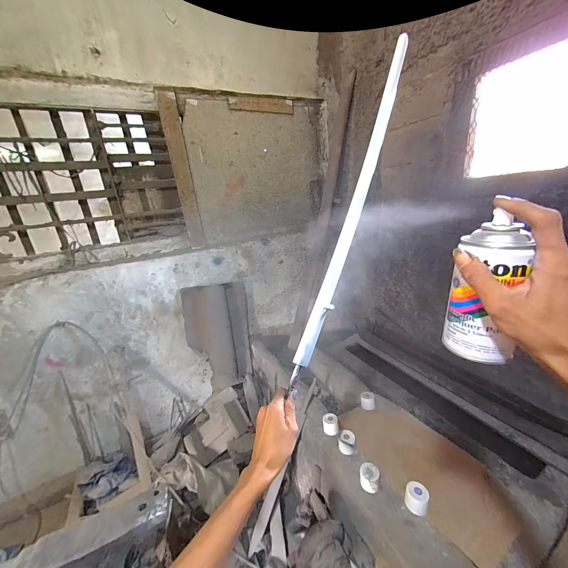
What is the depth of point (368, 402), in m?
1.163
